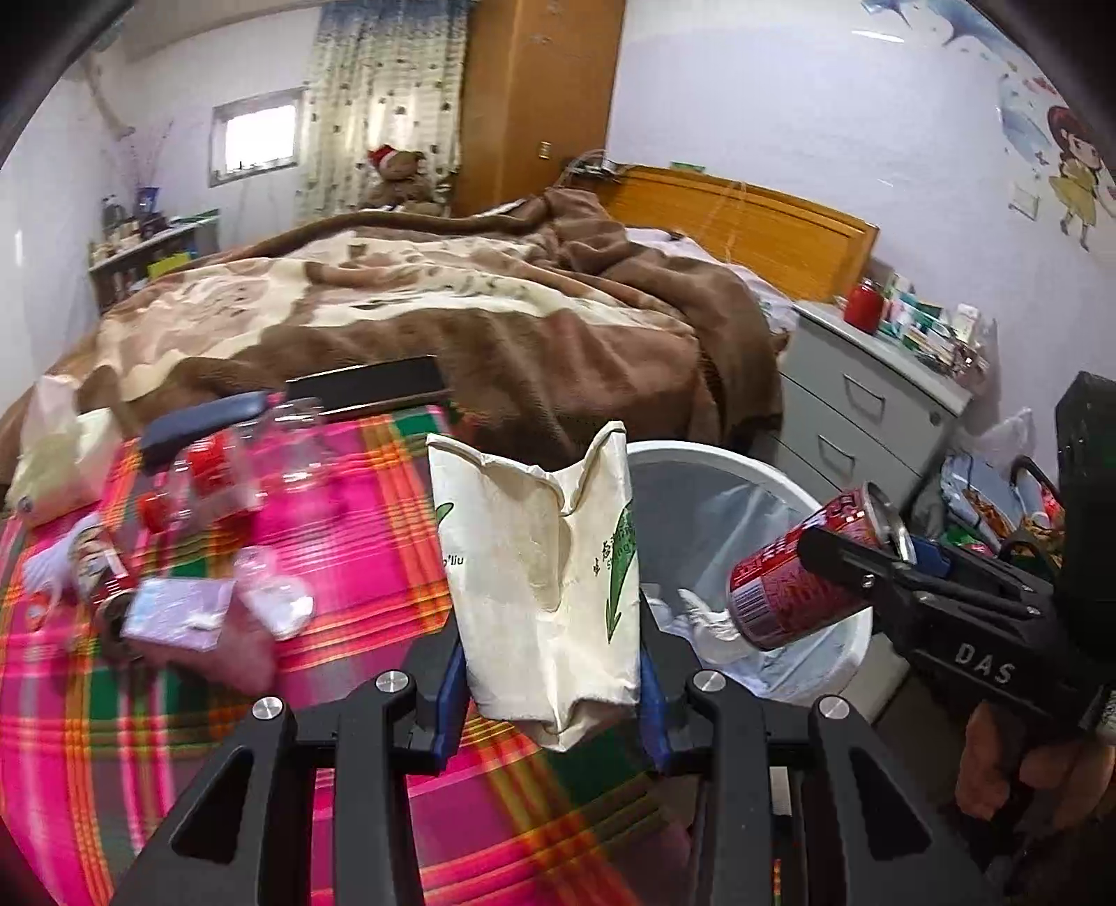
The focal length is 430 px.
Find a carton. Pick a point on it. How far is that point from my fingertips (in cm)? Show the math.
Where the fingertips would meet: pixel (552, 600), depth ≈ 13.1 cm
Carton: pixel (541, 579), depth ≈ 10.2 cm
Ahead = object depth - fingertip depth = 10.2 - 13.1 = -2.9 cm
Right of the fingertips ≈ -0.3 cm
Down from the fingertips ≈ -1.3 cm
Straight-line distance = √(ahead² + right² + down²) = √((-2.9)² + (-0.3)² + (-1.3)²) = 3.2 cm
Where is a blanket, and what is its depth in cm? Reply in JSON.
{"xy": [433, 307], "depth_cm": 59.8}
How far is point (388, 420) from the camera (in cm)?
33.7
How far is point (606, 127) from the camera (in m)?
1.52
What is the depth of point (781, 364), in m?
0.77
